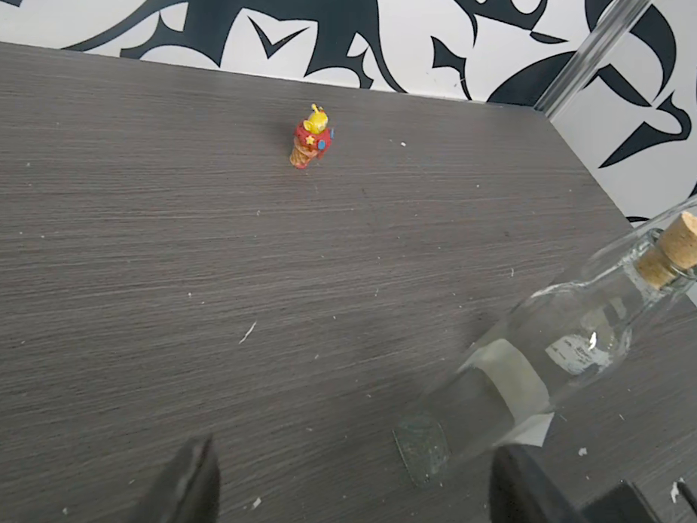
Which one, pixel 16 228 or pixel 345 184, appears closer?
pixel 16 228

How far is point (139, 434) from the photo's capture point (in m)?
0.356

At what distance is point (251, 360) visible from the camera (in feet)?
1.368

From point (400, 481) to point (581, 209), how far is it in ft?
1.749

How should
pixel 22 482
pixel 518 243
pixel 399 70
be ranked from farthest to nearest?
pixel 399 70
pixel 518 243
pixel 22 482

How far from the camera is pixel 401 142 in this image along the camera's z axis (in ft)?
2.232

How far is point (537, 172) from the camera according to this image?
789mm

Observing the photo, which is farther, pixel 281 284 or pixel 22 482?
pixel 281 284

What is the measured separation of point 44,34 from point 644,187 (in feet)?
2.975

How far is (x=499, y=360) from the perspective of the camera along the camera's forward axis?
0.325 m

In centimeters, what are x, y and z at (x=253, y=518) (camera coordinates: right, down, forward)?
(-6.3, 15.5, 36.0)

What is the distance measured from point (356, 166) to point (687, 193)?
563 mm

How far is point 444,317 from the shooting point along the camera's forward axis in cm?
53.3

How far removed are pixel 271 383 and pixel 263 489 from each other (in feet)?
0.231

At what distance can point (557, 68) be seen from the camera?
0.909 meters

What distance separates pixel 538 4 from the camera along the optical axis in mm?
762

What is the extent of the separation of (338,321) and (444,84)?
1.664 feet

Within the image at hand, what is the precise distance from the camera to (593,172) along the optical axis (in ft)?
3.056

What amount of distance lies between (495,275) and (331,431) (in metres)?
0.286

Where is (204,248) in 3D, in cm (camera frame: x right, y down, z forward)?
(-12.9, -1.4, 45.5)

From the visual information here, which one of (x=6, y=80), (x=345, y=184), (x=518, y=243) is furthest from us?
(x=518, y=243)

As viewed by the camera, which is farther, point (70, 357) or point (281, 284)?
point (281, 284)

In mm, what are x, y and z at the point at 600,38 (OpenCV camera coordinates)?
(452, -374, 865)
